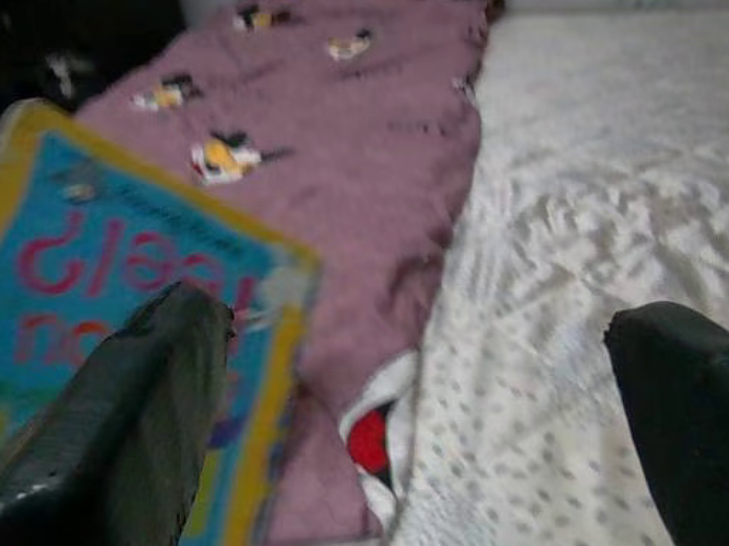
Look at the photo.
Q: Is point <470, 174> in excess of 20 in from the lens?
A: yes
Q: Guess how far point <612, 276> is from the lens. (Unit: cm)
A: 47 cm
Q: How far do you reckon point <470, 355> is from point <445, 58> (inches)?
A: 26 in
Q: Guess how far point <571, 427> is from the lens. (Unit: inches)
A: 14 in
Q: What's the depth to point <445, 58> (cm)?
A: 92 cm
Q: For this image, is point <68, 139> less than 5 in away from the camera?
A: no
